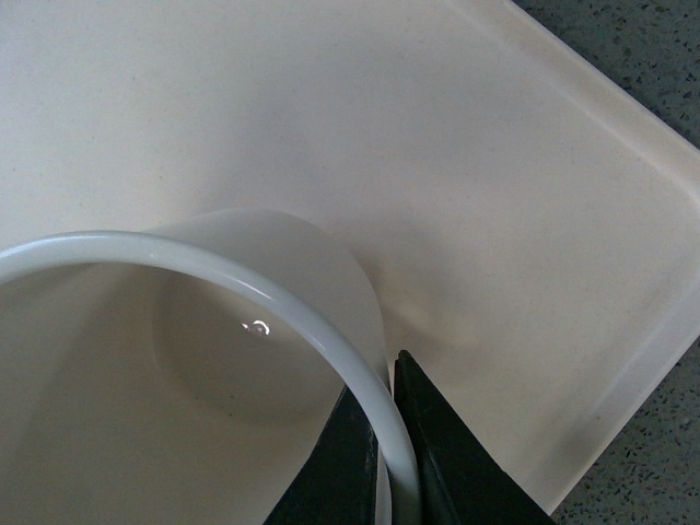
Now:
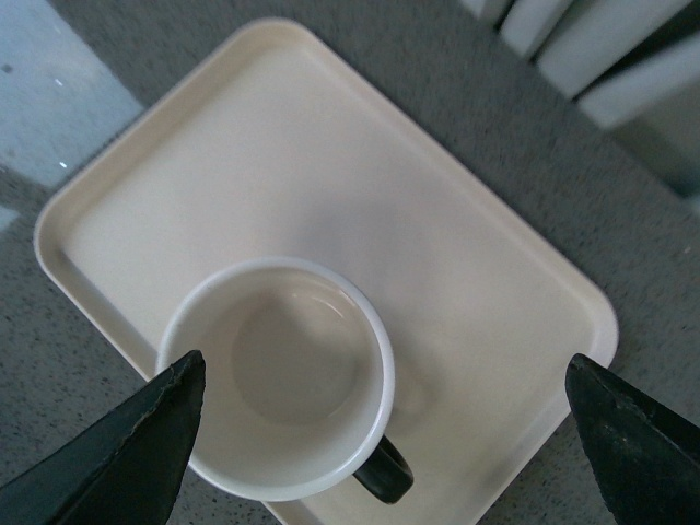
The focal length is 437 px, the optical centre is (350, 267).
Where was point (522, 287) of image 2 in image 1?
[592, 180]
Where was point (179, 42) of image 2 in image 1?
out of view
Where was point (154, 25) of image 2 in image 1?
out of view
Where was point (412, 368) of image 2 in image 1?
[432, 325]
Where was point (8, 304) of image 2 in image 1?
out of view
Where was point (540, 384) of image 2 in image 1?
[623, 324]
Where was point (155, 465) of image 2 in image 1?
on the gripper
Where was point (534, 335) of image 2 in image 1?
[612, 253]
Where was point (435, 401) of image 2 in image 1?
[470, 368]
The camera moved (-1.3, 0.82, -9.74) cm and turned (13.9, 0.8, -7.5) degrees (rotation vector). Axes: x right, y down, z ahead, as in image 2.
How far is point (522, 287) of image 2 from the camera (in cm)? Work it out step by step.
In image 1: (592, 180)
Lens distortion: small
Corrected for the turn = (592, 180) rotated by (-13.9, -0.8, 7.5) degrees = (584, 318)
Disparity in x = 584 − 522 = 62 px
Pixels from centre = 584 − 350 = 234 px
Depth = (focal length × move right − pixels from centre × move ahead) / disparity = (437 × (-1.3) − 234 × (-9.74)) / 62 = (-568.1 − (-2279.16)) / 62 = 1711.06 / 62 = 27.6 cm
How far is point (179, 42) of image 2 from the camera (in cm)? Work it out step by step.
In image 1: out of view, so can't triangulate
Depth ≈ 29.5 cm
